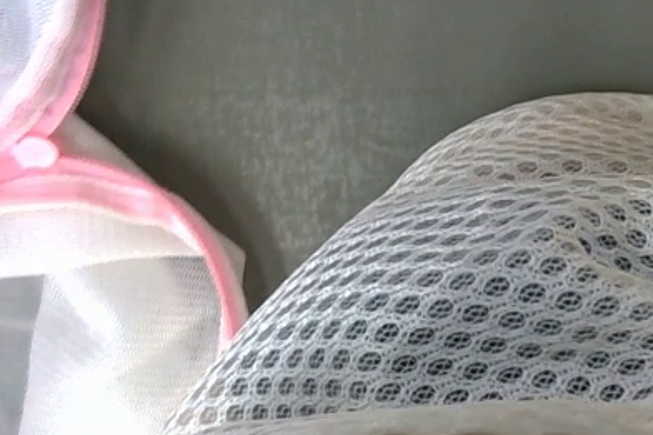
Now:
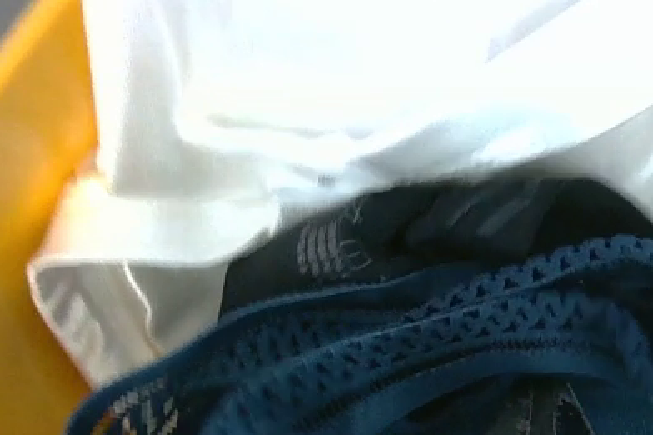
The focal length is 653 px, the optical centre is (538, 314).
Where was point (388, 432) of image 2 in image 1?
moved
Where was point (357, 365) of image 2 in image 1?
moved
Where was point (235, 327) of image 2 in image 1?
moved
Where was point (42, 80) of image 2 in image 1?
out of view
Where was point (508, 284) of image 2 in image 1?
moved
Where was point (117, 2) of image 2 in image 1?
out of view
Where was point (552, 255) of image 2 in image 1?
moved
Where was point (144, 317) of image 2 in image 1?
out of view
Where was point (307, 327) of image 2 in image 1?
moved
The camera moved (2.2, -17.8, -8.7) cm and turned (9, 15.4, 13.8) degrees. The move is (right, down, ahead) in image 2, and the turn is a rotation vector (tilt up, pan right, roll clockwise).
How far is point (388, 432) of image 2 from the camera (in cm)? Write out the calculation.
In image 1: it moved, so can't triangulate
Estimated depth ~ 12.3 cm
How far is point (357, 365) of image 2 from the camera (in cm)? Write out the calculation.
In image 1: it moved, so can't triangulate
Estimated depth ~ 11.2 cm
